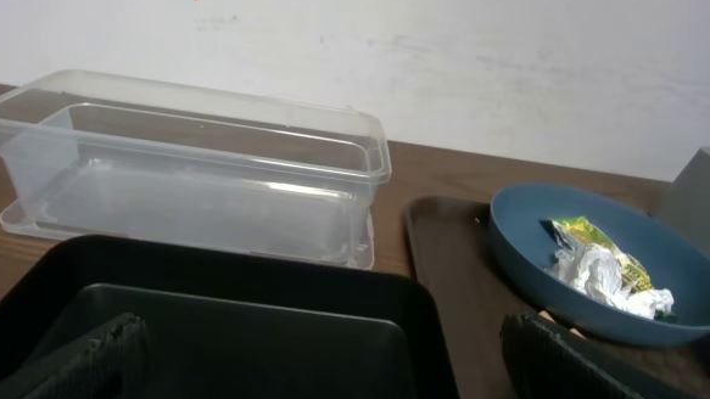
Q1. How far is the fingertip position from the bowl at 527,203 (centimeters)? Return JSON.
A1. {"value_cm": 41.9}

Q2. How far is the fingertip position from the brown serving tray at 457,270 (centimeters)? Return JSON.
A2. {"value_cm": 31.0}

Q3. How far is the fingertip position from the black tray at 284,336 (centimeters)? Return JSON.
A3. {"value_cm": 20.5}

